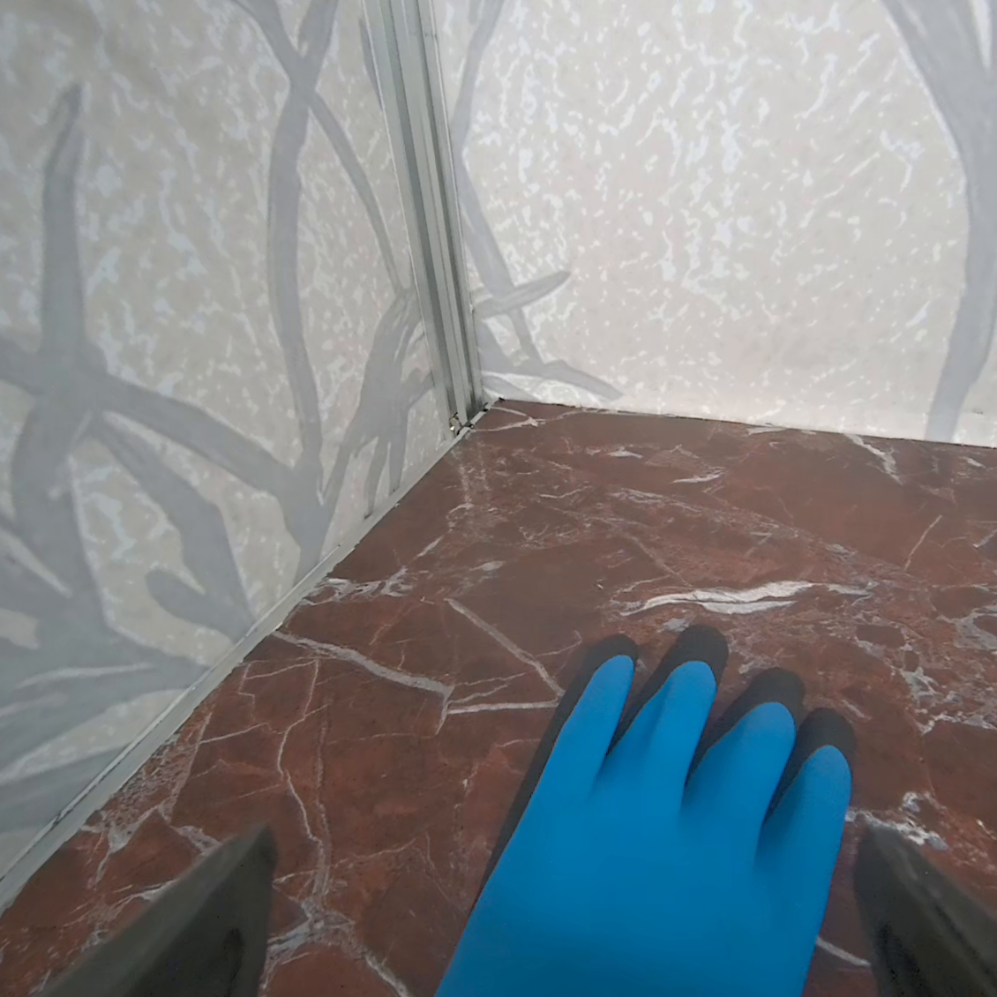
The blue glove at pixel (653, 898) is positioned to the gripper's right.
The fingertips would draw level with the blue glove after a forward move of 4.4 cm.
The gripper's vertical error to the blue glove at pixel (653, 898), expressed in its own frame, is 7.7 cm down.
